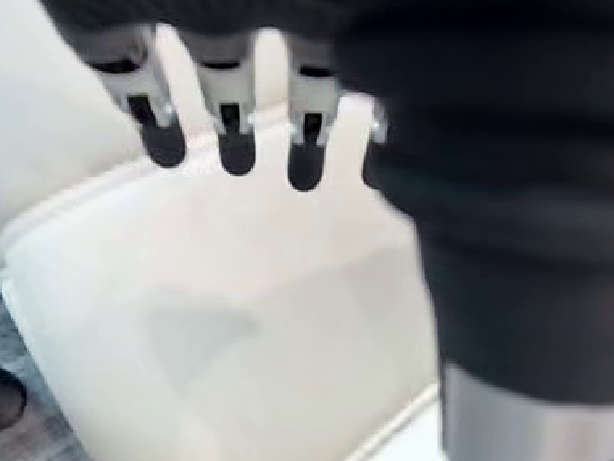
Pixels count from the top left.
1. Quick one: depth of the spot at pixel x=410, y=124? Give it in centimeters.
5.4 centimeters.
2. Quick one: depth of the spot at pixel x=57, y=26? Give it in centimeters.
8.2 centimeters.
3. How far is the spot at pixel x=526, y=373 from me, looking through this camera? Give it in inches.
2.2 inches.
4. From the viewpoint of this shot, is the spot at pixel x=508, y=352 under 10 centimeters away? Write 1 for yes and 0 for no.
1
